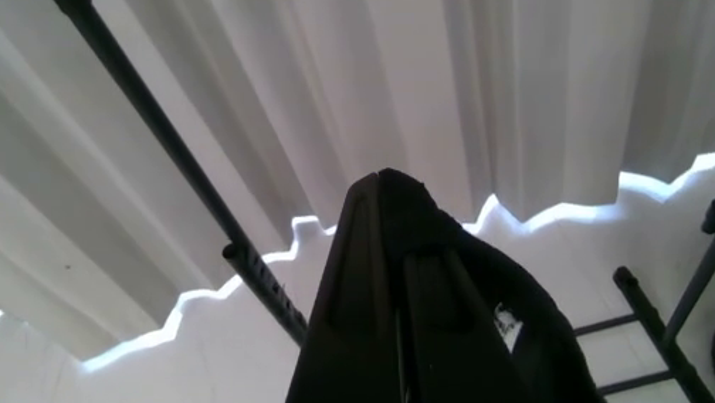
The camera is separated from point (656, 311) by 1122 millimetres.
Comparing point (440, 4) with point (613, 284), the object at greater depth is point (613, 284).
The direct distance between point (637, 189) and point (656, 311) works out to 396 millimetres.
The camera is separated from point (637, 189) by 1362 millimetres.
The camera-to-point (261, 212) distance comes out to 1300 millimetres.
